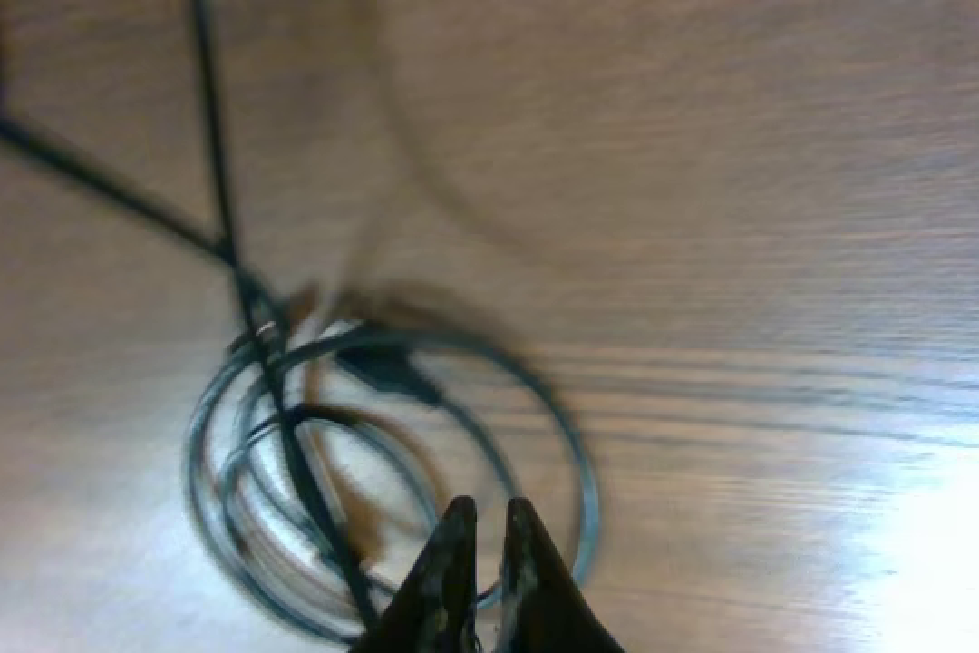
<question>Looking at the gripper, is the blurred coil at (260, 456) off to its left or its right?
A. left B. right</question>
<answer>A. left</answer>
<question>Depth of the blurred coil at (260, 456) from the viewer?
A. 27 cm B. 129 cm C. 12 cm D. 59 cm</question>
<answer>A. 27 cm</answer>
